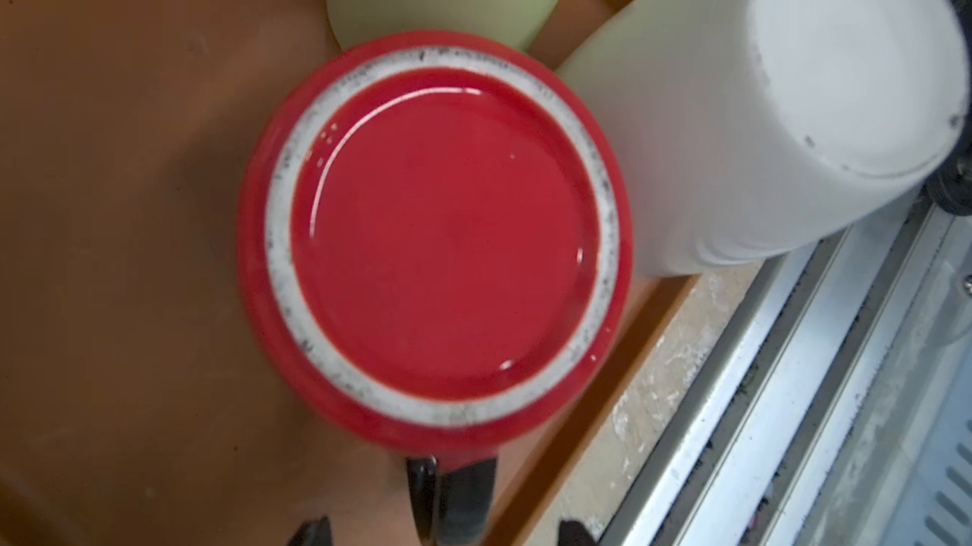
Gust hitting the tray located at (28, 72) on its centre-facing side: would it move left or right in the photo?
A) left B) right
A
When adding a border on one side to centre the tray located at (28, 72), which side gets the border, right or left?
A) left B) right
A
